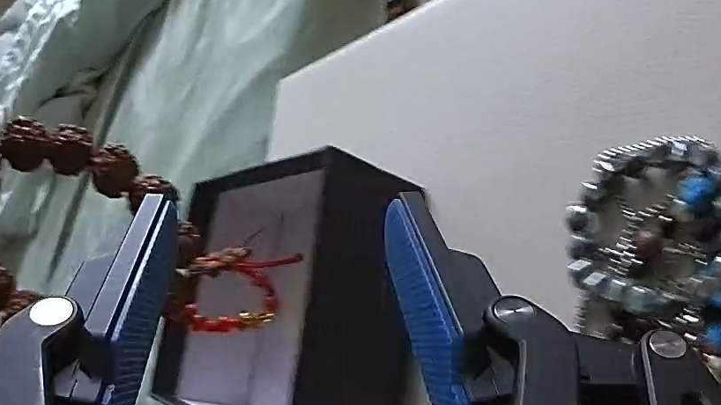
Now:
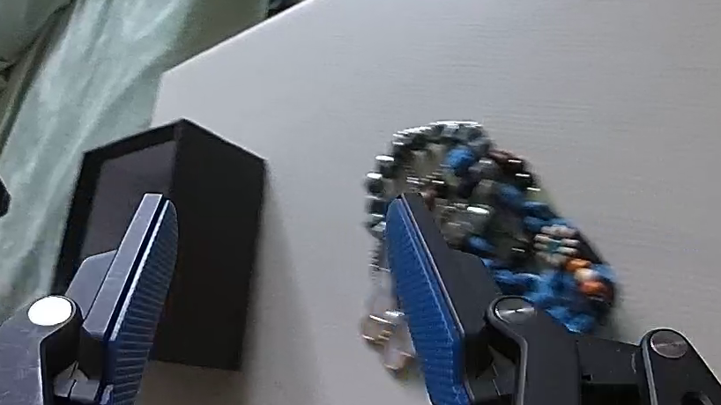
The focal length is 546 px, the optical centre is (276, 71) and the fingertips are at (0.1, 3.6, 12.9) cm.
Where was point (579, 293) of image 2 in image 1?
out of view
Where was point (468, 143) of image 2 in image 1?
[705, 169]
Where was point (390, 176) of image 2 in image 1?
[596, 209]
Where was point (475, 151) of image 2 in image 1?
[716, 181]
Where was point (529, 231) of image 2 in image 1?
out of view
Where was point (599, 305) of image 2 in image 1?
out of view
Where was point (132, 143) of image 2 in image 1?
[262, 172]
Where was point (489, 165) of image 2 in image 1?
out of view
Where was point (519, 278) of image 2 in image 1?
out of view
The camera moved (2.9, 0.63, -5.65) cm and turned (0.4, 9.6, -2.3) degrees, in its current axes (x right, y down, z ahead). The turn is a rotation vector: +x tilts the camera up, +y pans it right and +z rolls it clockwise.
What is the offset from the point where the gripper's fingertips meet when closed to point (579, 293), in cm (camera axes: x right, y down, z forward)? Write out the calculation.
Match in image 1: out of view, so can't triangulate
Depth ≈ 13.3 cm
Right of the camera ≈ 8.9 cm
Down from the camera ≈ 6.6 cm
Offset = (right, down, depth) - fingertips = (8.9, 6.6, 13.3) - (0.1, 3.6, 12.9) = (8.8, 3.0, 0.4) cm
Is that point where the fingertips would close? no
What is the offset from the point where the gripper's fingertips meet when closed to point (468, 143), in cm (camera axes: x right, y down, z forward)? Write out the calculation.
Match in image 1: (705, 169)
Lens distortion: too large to triangulate
Depth ≈ 19.5 cm
Right of the camera ≈ 7.2 cm
Down from the camera ≈ 2.7 cm
Offset = (right, down, depth) - fingertips = (7.2, 2.7, 19.5) - (0.1, 3.6, 12.9) = (7.1, -0.9, 6.6) cm
Is that point where the fingertips would close? no
